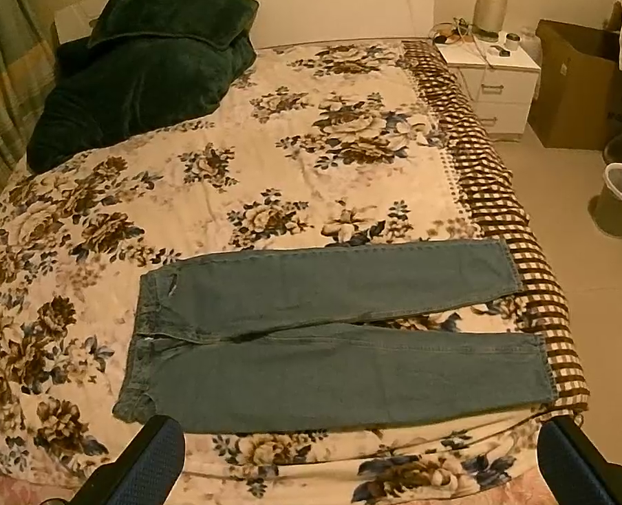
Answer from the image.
Tell me the distance from the camera to the white nightstand @ 494,80. Answer in m. Digits only.
1.69
Which is closest to the camera between the spot at 320,166 and the spot at 82,292?
spot at 82,292
Which is nearer in depth, the spot at 521,143 or the spot at 65,54?
spot at 65,54
depth of the spot at 426,448
Answer in m. Digits only.
0.69
